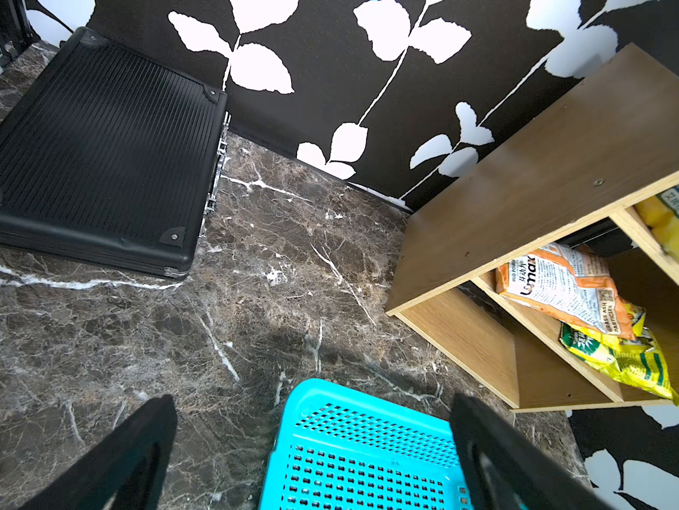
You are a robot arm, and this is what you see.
[INFO] end-effector offset to the black case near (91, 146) (inches): 9.7 left, 1.5 up, 10.5 forward
[INFO] distance from fingertips to the blue perforated basket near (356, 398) (inches): 7.8
